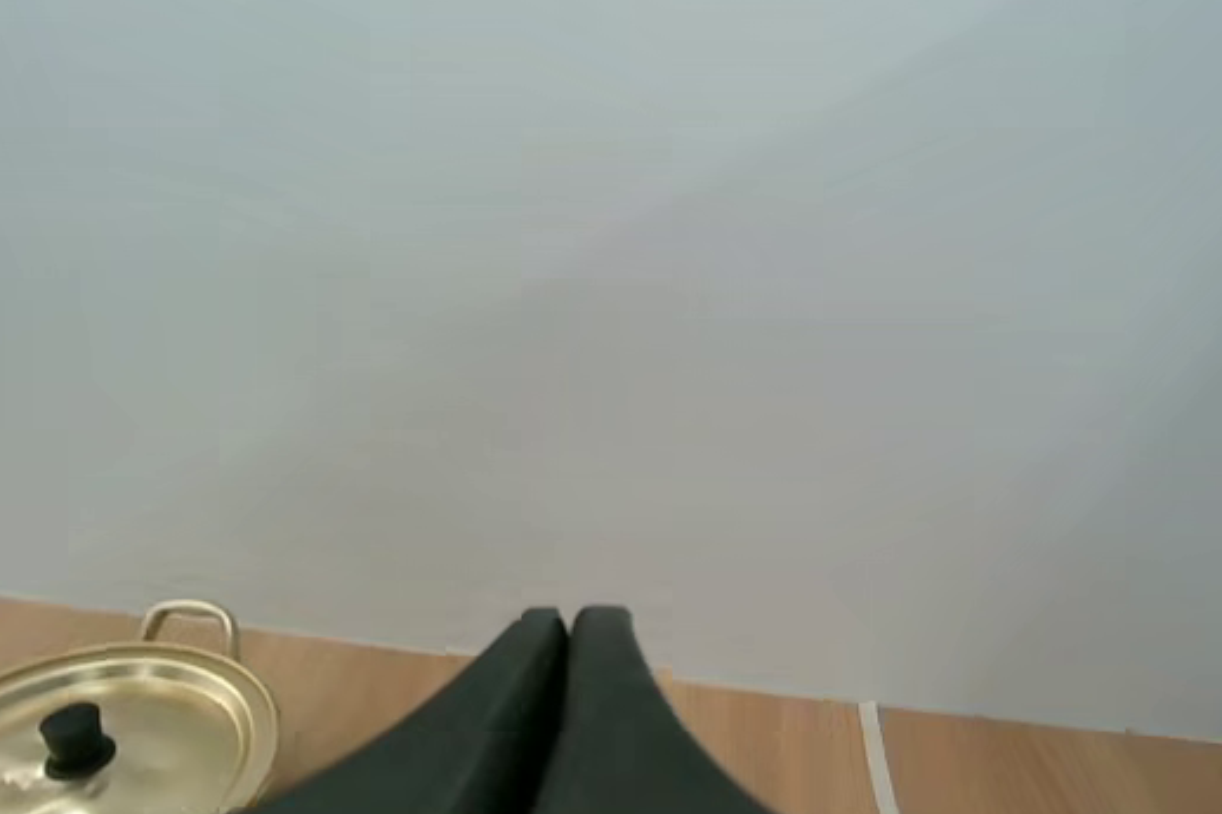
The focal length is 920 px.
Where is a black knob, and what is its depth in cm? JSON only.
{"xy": [76, 744], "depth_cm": 39.7}
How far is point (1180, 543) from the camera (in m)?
0.556
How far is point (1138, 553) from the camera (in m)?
0.560
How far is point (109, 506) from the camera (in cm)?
58.6
